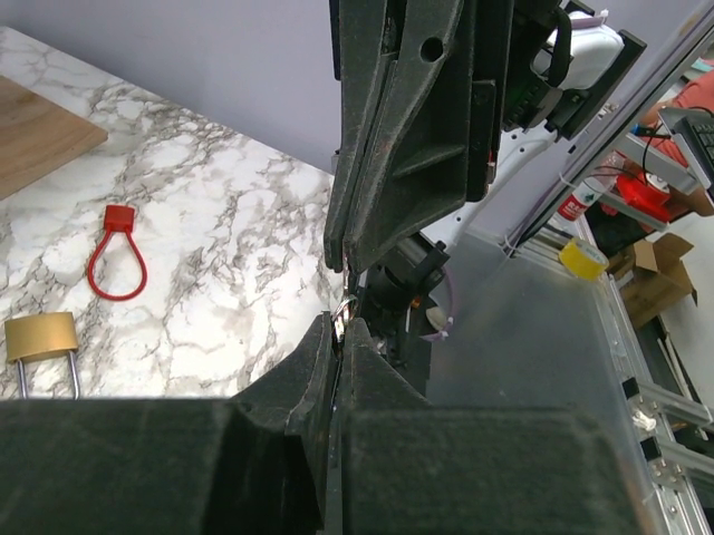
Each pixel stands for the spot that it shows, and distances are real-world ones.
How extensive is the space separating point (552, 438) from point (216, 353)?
1.688 ft

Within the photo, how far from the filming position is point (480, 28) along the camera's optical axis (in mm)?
175

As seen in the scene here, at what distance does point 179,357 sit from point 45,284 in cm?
16.7

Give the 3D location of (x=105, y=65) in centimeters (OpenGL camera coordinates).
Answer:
(-46.1, 37.6, -78.2)

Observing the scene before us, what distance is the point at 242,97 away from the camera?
792 mm

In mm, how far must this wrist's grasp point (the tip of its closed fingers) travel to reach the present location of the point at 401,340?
486

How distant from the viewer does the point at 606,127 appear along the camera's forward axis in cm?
69.7

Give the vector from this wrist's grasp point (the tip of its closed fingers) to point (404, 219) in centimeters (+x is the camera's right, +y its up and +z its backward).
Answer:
(2.3, 3.9, -1.8)

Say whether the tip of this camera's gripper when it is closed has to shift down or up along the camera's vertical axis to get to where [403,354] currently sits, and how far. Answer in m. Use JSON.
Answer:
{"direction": "down", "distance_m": 0.096}

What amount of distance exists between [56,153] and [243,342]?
373mm

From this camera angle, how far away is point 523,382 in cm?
67.2

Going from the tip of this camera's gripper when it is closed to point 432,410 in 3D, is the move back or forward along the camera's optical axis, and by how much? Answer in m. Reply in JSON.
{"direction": "back", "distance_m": 0.116}

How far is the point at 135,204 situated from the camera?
0.599 meters

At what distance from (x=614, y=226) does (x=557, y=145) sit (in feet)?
2.670

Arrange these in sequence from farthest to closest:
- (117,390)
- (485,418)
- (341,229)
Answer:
(117,390) > (341,229) > (485,418)

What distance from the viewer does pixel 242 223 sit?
65.7cm

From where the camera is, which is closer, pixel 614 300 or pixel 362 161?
pixel 362 161

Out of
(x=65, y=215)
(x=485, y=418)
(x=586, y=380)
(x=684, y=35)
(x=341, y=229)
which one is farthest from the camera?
(x=586, y=380)

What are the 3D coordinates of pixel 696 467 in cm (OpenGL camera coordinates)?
(52.0, -30.1, -66.7)

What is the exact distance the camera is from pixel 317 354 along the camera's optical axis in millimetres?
105

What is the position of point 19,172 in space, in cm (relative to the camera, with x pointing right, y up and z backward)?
(-42.9, 12.7, -54.4)

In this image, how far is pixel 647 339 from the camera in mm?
2414

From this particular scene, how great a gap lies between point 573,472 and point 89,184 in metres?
0.690

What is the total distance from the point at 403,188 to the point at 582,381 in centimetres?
70.5

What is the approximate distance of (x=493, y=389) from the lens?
0.639 m

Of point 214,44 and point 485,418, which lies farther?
point 214,44
